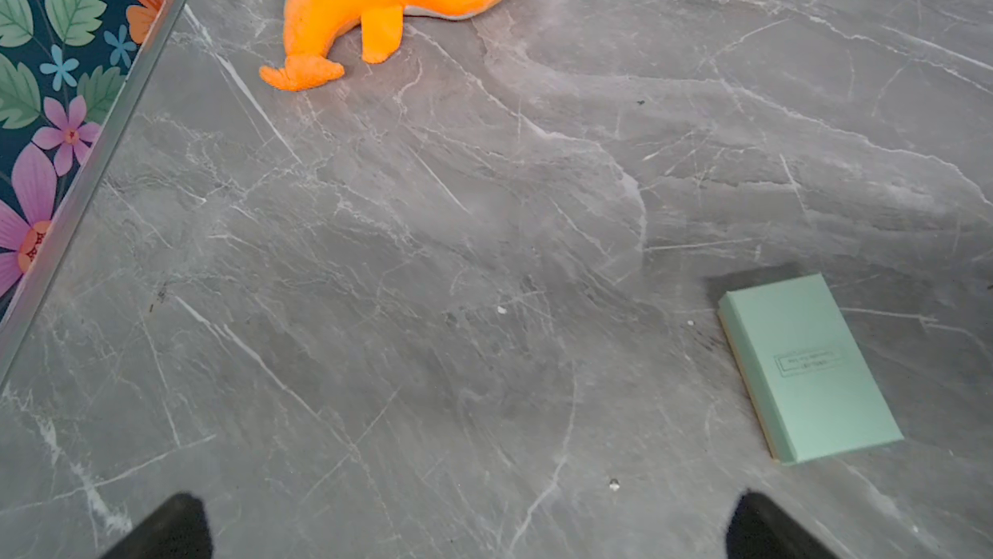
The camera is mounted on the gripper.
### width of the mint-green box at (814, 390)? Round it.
6 cm.

